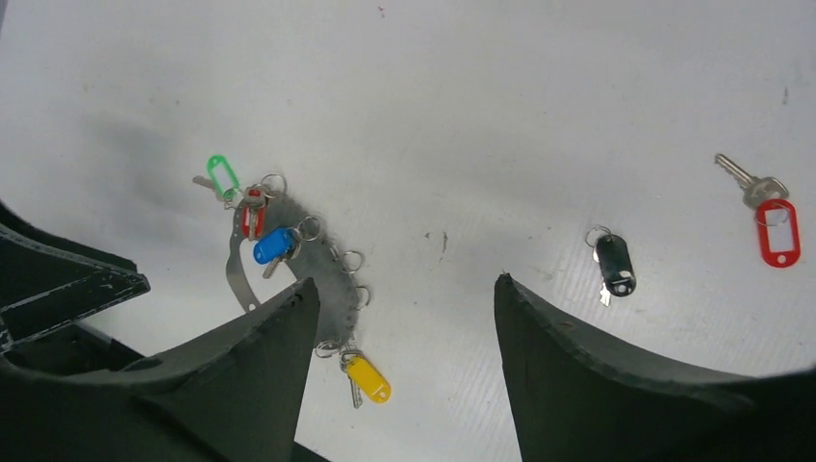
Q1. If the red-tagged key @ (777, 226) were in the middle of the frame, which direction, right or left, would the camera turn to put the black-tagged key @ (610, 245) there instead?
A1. left

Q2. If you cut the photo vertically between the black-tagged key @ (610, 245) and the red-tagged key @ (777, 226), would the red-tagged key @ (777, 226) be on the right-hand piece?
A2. yes

